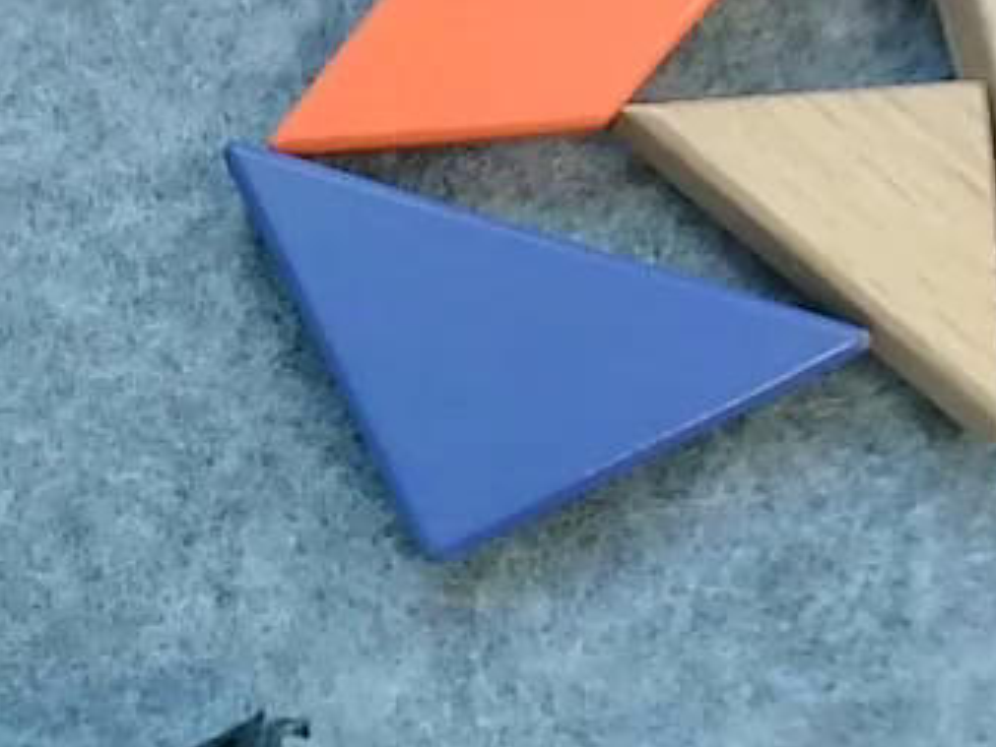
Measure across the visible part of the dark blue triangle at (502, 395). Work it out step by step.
True size ≈ 3.1 cm
Opposite edges: (455, 553), (550, 236)
Size in the image = √((550 − 455)² + (553 − 236)²) = 331 px
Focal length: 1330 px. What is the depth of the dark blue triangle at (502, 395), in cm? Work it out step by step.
Distance from the camera = focal length × true size / size in the image = 1330 × 3.1 / 331 = 12.5 cm
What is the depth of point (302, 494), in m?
0.137
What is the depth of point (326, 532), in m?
0.136
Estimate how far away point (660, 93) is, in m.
0.137
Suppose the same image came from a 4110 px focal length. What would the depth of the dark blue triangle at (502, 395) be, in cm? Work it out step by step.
Distance from the camera = focal length × true size / size in the image = 4110 × 3.1 / 331 = 38.5 cm
